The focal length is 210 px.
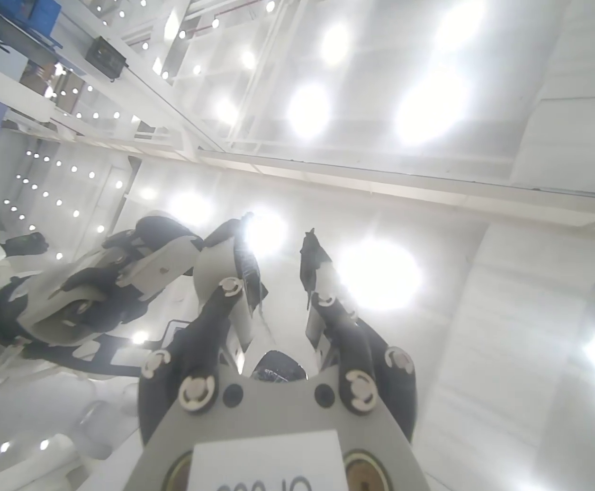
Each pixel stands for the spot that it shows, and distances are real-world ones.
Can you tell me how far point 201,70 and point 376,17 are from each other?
10.291 ft

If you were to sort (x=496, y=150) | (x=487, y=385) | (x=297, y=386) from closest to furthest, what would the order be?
(x=297, y=386), (x=487, y=385), (x=496, y=150)

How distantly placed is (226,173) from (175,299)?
7.381 feet

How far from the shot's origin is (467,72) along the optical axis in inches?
91.86

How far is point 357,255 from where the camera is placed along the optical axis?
7.673 ft

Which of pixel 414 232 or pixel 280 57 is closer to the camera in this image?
pixel 414 232

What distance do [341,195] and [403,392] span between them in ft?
8.714

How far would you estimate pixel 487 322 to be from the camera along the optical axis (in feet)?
5.594

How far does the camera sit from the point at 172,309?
3368mm

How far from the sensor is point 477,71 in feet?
7.620

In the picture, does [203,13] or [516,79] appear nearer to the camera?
[516,79]

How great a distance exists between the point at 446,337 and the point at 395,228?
42.76 inches

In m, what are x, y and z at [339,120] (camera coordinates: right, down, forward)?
(0.553, -1.706, 2.922)

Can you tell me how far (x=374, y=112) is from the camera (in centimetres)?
274.2

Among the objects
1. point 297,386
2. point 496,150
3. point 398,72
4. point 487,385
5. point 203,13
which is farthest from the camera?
point 203,13

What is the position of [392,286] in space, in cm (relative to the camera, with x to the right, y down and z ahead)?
(90.9, 39.7, 211.4)

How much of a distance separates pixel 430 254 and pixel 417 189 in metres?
0.712

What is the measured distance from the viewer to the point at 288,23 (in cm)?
325.1

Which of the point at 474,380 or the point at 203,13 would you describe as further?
the point at 203,13

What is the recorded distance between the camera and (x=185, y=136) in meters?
2.791

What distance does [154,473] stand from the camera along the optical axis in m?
0.048

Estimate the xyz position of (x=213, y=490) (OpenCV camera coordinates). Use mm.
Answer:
(-19, 55, 46)

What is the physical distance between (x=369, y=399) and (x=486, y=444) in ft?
7.603
